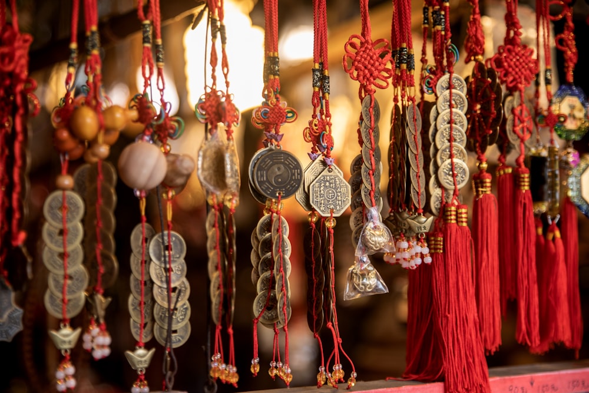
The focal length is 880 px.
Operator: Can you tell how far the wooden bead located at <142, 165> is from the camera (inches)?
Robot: 23.4
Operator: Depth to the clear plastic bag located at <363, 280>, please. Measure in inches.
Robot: 26.1
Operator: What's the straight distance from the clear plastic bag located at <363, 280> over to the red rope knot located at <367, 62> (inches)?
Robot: 6.5
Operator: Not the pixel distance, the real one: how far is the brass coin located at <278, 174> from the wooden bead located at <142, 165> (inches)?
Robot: 4.0
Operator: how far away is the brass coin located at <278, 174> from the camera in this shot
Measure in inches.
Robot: 25.3
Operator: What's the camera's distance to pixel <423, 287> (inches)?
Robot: 28.1
